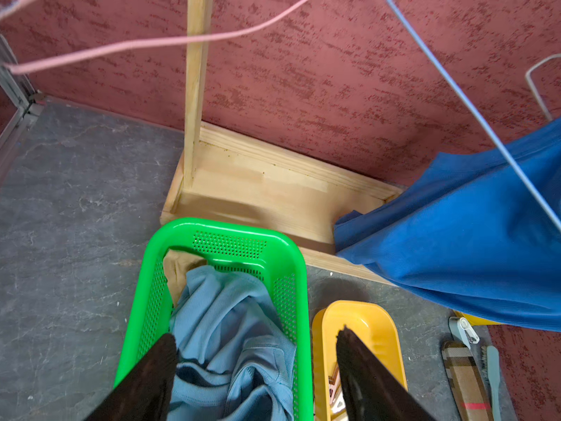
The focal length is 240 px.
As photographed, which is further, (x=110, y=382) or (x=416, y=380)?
(x=416, y=380)

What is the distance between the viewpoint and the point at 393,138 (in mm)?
591

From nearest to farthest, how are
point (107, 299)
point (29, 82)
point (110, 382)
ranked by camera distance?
point (110, 382)
point (107, 299)
point (29, 82)

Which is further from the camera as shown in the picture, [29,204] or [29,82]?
[29,82]

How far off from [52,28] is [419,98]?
685 millimetres

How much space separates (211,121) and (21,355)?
51.0 centimetres

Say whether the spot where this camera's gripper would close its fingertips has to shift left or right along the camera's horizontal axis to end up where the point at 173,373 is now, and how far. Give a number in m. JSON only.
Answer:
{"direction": "left", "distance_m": 0.032}

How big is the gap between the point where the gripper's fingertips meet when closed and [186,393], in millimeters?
301

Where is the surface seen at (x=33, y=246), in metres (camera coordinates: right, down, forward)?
(-0.417, 0.056, 0.358)

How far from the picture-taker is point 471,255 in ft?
1.096

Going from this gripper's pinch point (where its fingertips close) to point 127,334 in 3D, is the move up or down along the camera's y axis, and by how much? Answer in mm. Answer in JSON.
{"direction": "down", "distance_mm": 101}

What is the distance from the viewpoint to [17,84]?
1.388 feet

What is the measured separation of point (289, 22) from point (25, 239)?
547mm

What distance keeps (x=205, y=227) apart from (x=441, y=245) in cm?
35.3

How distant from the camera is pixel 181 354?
1.133 ft

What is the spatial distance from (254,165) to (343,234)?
0.260m

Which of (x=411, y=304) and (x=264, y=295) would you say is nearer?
(x=264, y=295)

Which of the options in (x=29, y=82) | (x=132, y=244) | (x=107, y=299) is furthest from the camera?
(x=29, y=82)

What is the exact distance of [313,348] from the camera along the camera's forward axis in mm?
451

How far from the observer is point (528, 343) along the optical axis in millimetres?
635

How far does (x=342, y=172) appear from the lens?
62.6 cm

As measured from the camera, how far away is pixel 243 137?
0.547 m

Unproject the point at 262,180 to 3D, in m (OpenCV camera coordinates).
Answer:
(-0.047, -0.070, 0.577)

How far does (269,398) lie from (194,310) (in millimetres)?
156

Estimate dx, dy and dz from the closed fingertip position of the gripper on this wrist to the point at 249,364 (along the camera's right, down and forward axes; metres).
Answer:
(-0.032, 0.136, 0.208)

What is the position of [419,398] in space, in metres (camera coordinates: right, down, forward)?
(0.285, 0.365, 0.525)

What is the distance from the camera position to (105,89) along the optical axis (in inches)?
18.62
